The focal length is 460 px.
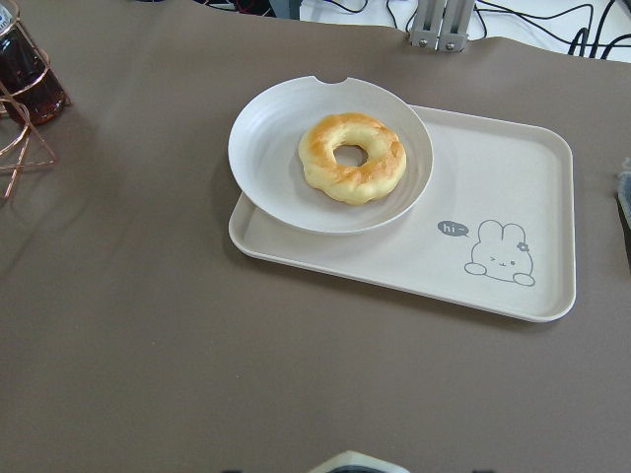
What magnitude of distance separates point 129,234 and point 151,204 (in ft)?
0.123

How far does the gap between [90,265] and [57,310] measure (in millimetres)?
48

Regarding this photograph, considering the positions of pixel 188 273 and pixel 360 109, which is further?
pixel 360 109

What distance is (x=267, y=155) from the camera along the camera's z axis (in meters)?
0.465

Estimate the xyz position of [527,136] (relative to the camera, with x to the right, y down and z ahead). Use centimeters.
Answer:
(22.3, -10.4, 48.0)

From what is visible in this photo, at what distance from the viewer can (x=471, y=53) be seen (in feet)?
1.832

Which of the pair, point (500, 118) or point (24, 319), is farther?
point (500, 118)

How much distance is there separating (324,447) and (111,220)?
0.289 metres

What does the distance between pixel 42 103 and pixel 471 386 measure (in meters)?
0.514

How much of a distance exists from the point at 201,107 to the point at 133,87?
9.5 centimetres

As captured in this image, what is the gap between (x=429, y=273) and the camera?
40.2 cm

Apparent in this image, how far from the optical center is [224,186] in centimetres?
46.2

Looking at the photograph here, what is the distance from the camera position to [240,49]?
0.577m

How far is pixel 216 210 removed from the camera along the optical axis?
1.465ft

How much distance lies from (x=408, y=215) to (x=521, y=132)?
163 mm

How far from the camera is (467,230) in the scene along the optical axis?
42.5 cm

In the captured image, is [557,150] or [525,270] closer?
[525,270]

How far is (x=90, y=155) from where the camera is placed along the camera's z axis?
1.606 ft

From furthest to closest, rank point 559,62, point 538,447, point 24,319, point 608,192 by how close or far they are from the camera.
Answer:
point 559,62
point 608,192
point 24,319
point 538,447

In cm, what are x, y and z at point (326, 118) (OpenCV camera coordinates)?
(1.0, -11.7, 45.7)

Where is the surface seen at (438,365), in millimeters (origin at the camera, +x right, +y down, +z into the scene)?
(96, 103, 361)

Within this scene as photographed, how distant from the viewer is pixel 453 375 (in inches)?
14.02

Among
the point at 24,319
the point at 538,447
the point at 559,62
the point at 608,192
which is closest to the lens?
the point at 538,447
